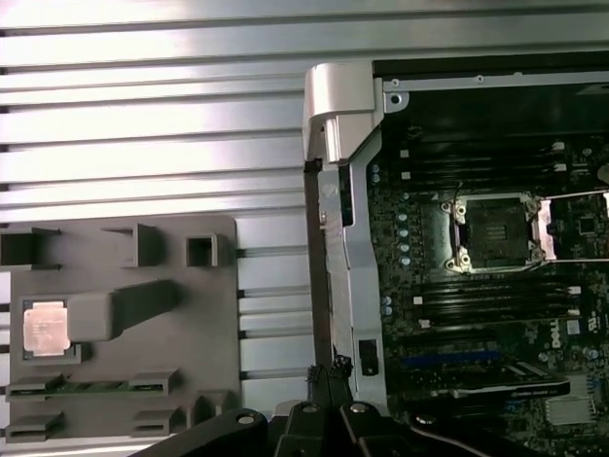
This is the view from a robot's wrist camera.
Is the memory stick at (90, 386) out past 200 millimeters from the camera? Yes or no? yes
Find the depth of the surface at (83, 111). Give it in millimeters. It's 388 millimeters away.
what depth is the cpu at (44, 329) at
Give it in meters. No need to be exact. Depth: 0.35 meters.
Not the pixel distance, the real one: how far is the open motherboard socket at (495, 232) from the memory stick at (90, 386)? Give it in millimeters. Looks like 410 millimeters.
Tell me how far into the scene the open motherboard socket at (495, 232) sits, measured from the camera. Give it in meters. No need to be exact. That's 0.37 meters.
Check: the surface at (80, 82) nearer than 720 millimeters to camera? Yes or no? yes
